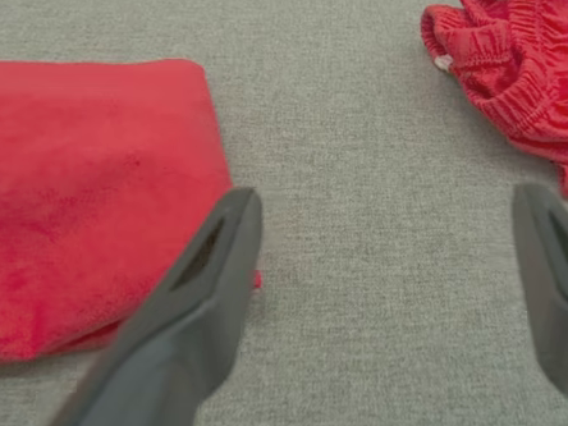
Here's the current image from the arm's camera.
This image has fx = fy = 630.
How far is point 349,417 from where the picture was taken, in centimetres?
19.7 centimeters
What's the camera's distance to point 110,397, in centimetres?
7.5 centimeters
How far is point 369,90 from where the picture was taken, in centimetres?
29.4 centimeters
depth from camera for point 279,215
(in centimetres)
24.3 centimeters
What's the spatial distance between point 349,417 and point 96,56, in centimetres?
21.5 centimeters
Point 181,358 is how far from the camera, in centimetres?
8.3 centimeters
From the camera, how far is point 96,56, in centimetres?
31.6 centimeters
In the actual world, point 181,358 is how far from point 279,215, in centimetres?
16.2 centimeters
